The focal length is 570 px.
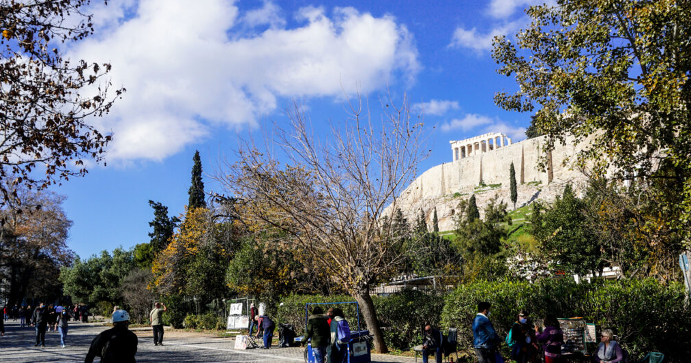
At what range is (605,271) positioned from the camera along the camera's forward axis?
4364 cm

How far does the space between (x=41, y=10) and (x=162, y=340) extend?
14.6 m

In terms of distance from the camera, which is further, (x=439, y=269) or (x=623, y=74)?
(x=439, y=269)

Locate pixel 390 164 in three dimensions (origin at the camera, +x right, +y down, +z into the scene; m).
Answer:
(1.26, -0.47, 15.97)

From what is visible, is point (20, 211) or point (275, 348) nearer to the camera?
point (20, 211)

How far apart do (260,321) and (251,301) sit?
19.3ft

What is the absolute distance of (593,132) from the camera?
13.3m

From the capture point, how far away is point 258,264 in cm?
2575

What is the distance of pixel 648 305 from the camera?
10.8m

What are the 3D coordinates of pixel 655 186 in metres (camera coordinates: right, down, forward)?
(8.39, 0.14, 15.37)

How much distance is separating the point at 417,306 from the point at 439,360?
396 cm

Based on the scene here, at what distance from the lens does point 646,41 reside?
1242 cm

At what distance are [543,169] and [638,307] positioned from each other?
554cm

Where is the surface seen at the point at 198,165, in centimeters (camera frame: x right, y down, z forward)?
(-1215, -133, 4756)

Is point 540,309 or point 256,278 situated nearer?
point 540,309

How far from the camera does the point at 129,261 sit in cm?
5153

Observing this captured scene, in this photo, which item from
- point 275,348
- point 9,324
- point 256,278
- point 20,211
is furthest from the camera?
point 9,324

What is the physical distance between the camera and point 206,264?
102 ft

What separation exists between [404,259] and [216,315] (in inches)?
577

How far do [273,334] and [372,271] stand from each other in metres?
9.37

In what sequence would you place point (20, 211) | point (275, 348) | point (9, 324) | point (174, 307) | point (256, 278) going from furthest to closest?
point (9, 324) > point (174, 307) > point (256, 278) > point (275, 348) > point (20, 211)

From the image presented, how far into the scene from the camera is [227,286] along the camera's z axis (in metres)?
30.9

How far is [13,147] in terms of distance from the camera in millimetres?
10489
